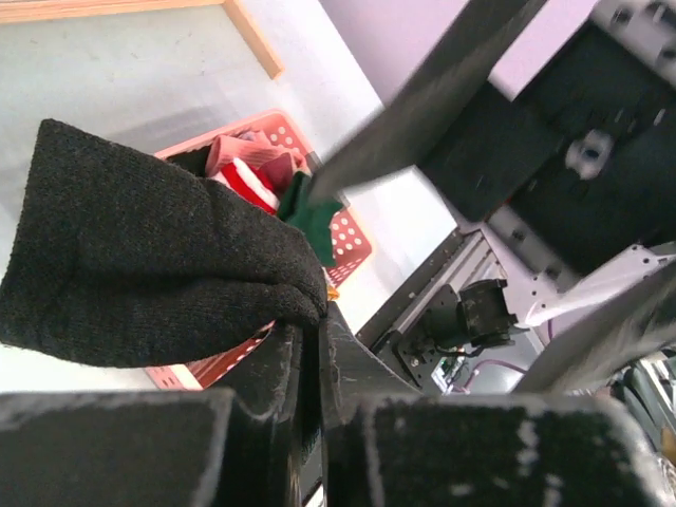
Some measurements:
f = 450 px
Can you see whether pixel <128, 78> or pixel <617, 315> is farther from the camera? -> Pixel <128, 78>, it's more distant.
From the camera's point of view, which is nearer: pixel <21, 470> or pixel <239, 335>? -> It's pixel <21, 470>.
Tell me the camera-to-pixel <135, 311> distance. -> Around 0.126 m.
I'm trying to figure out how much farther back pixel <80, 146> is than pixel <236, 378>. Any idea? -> My estimate is 0.045 m.
